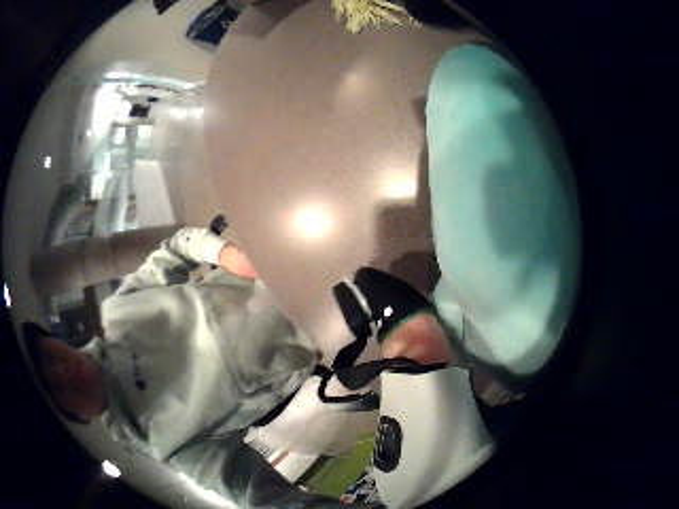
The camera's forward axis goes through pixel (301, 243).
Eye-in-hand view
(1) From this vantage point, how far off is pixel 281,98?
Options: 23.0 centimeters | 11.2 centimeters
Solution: 11.2 centimeters
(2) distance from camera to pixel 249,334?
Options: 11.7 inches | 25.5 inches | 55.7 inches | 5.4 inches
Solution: 11.7 inches
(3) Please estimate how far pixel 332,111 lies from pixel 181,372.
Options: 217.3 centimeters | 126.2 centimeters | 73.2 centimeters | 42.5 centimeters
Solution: 42.5 centimeters
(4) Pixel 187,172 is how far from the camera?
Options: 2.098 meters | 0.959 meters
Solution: 2.098 meters
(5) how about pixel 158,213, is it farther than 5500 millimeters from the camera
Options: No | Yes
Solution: No
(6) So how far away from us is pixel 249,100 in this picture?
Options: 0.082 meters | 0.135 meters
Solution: 0.135 meters
